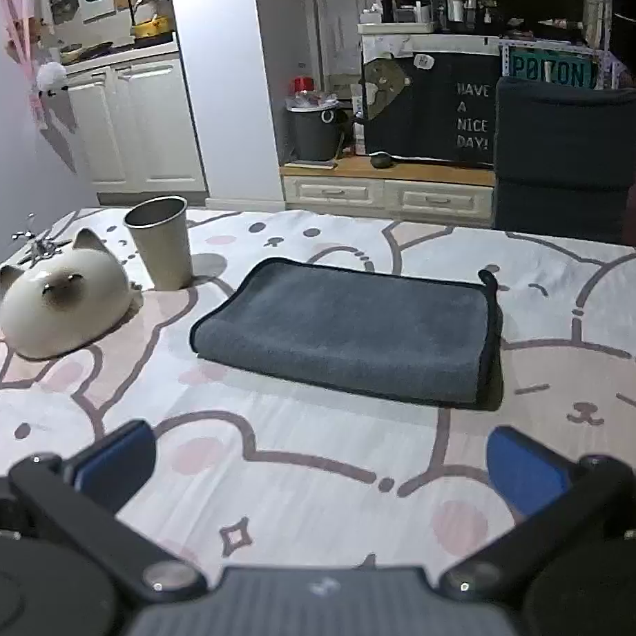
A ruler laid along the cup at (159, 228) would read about twelve centimetres.
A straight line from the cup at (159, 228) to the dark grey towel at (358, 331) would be twenty-seven centimetres long.
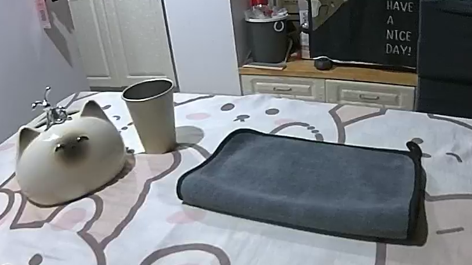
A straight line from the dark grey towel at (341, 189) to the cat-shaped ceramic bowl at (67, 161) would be thirty-eight centimetres long.
